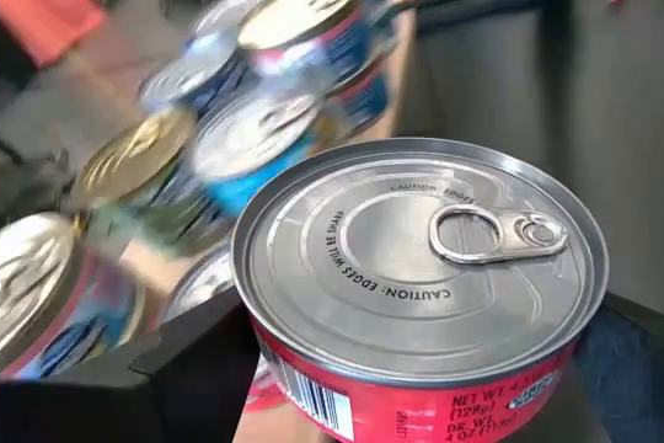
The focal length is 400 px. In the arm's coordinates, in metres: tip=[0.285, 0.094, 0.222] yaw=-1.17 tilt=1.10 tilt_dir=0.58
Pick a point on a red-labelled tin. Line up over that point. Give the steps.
Red-labelled tin: at (419, 289)
Spot straight below the gripper: (415, 294)
Error right in the image ≈ 0.007 m
Error up in the image ≈ -0.013 m
Image right, in the arm's axes = (cos(yaw), sin(yaw)) = (cos(-1.17), sin(-1.17)) = (0.390, -0.921)
Image up, in the arm's axes = (-sin(yaw), cos(yaw)) = (0.921, 0.390)
Move = error right × image right + error up × image up = 0.007 × (0.390, -0.921) + (-0.013) × (0.921, 0.390) = (-0.009, -0.012) m
Target = tip + move = (0.285, 0.094) + (-0.009, -0.012) = (0.276, 0.082) m
Distance to move = √((-0.009)² + (-0.012)²) = 0.015 m
Lined up to begin with (within 0.02 m)? 0.015 < 0.02, so yes
